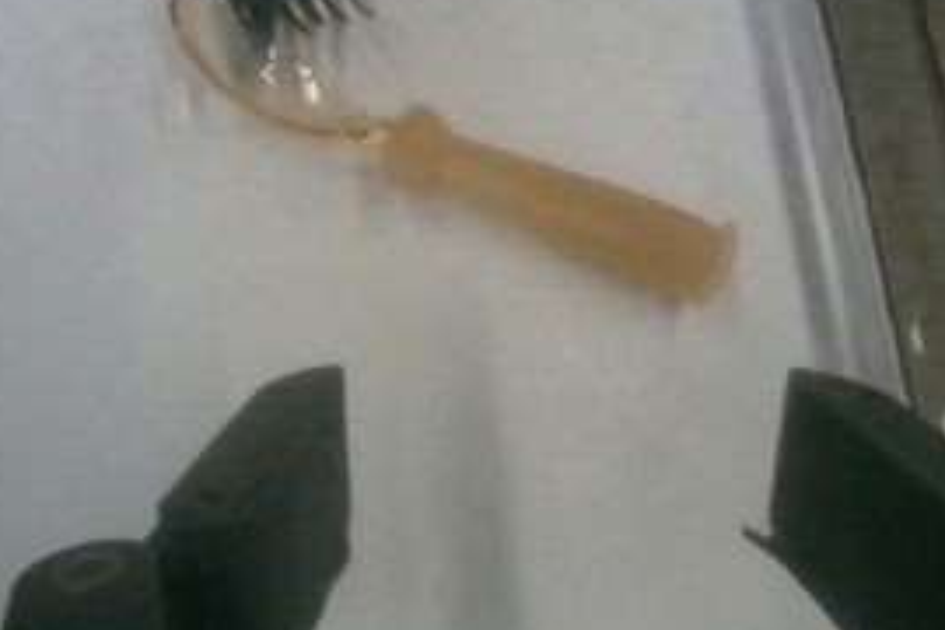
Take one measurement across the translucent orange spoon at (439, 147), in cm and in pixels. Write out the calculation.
Actual span: about 13.5 cm
Edge pixels: (176, 26), (722, 278)
Apparent span = sqrt((722 - 176)^2 + (278 - 26)^2) = 601 px
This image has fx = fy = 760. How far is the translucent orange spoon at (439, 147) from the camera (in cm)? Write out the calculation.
Depth = focal length * actual span / apparent span = 760 * 13.5 / 601 = 17.1 cm
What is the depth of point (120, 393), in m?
0.150
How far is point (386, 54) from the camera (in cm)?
17.8
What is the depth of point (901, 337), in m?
0.192
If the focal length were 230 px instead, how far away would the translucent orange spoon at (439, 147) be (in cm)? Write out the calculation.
Depth = focal length * actual span / apparent span = 230 * 13.5 / 601 = 5.2 cm
